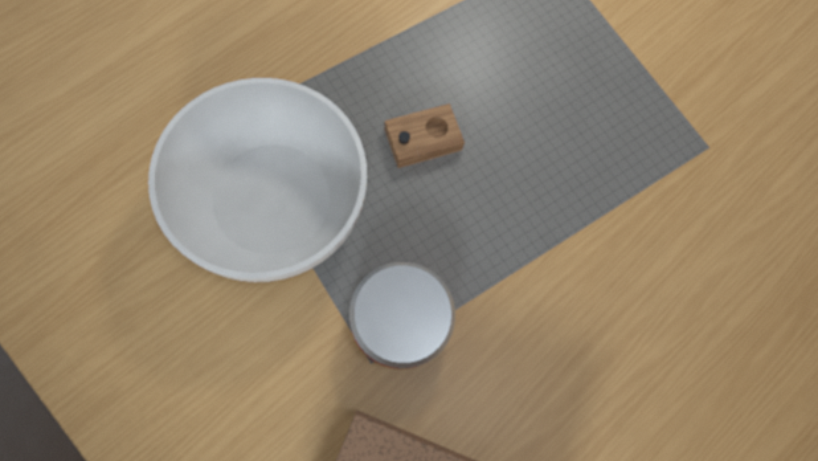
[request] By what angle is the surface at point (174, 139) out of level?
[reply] around 84°
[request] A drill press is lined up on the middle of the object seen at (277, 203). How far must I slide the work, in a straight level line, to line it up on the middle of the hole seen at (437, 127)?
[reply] around 6.4 inches
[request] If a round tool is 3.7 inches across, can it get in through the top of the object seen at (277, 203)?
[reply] yes
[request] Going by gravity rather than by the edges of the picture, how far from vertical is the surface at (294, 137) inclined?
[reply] around 50°
